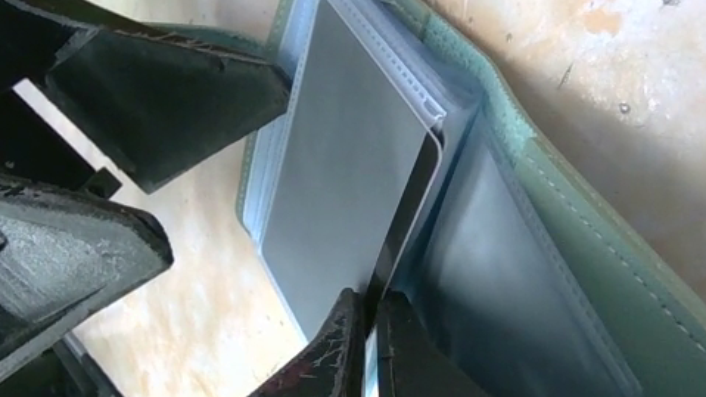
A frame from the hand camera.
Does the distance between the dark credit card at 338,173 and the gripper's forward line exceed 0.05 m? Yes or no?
no
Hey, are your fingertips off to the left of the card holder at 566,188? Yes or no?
yes
